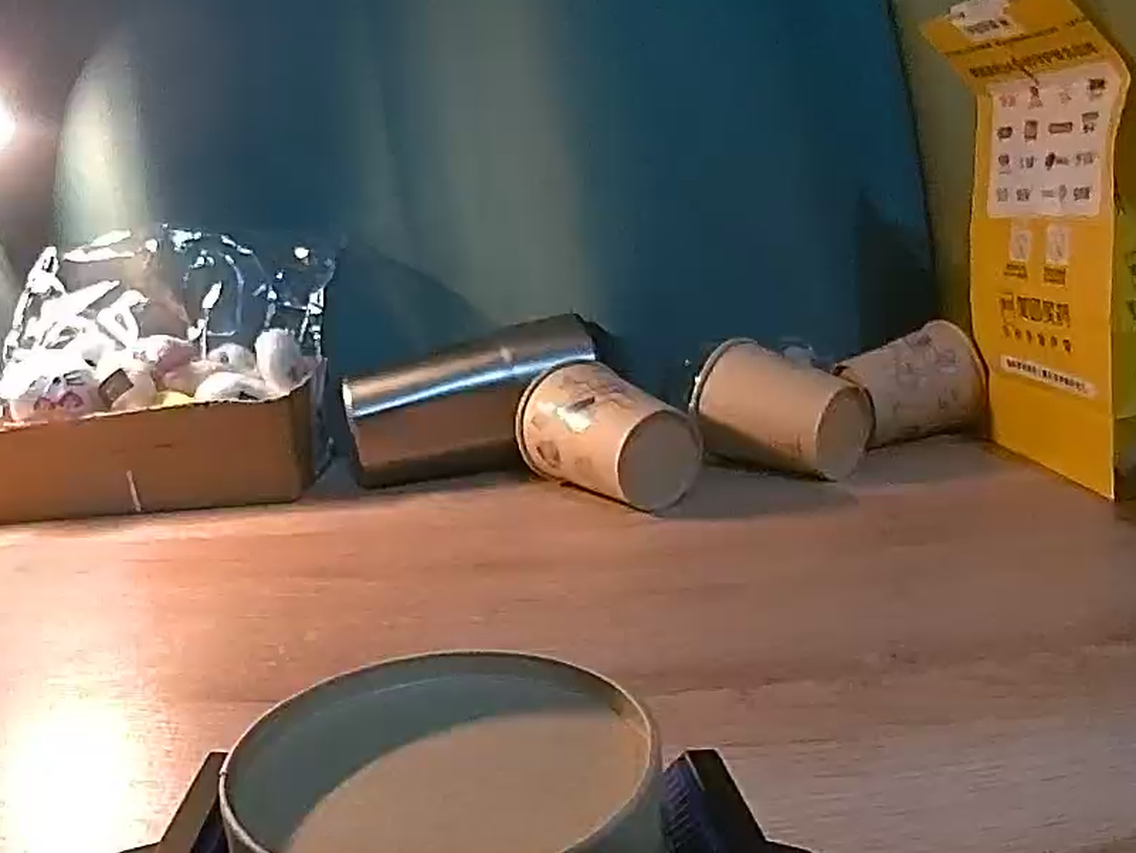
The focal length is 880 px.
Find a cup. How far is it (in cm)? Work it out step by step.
Position in the image: (587, 426)
Edge pixels: (522, 401), (700, 465)
Size in the image = sqrt((700 - 522)^2 + (465 - 401)^2) = 189 px
Actual size: about 10.2 cm
Distance = focal length * actual size / size in the image = 880 * 10.2 / 189 = 47.5 cm
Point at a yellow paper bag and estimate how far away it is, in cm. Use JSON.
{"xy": [1092, 291], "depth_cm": 33.0}
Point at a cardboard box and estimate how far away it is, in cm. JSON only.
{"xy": [193, 452], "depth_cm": 51.8}
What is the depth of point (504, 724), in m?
0.113
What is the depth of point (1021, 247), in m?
0.389
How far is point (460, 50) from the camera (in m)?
0.525
